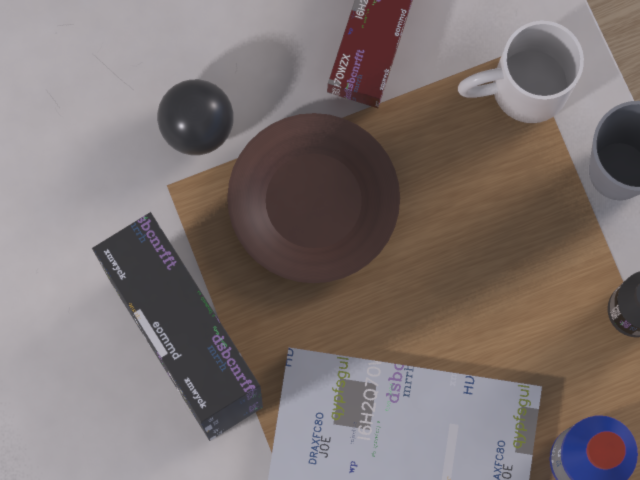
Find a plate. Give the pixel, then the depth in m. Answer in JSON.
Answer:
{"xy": [313, 198], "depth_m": 1.954}

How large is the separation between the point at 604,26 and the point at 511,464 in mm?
1136

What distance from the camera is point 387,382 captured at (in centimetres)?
191.8

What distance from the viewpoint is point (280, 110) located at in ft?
6.467

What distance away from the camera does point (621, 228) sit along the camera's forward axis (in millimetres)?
1959

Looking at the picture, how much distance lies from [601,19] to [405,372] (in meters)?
1.119

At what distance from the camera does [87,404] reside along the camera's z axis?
192.7 cm

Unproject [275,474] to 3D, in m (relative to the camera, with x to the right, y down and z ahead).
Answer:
(-0.038, 0.201, 1.904)

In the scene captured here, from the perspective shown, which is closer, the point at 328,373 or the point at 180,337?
the point at 180,337

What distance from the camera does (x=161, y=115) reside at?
1918mm

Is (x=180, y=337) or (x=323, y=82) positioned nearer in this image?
(x=180, y=337)

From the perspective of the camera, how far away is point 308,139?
1956 mm

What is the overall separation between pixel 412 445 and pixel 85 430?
283 millimetres

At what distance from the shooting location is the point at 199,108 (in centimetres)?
190.3

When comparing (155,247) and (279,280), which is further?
(279,280)

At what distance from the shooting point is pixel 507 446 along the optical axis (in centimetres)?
191.1

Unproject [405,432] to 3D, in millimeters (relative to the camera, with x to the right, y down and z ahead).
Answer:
(74, 166, 1912)

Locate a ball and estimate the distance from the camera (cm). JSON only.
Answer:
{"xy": [195, 117], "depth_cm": 190.2}

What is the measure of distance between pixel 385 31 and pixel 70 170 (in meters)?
0.303
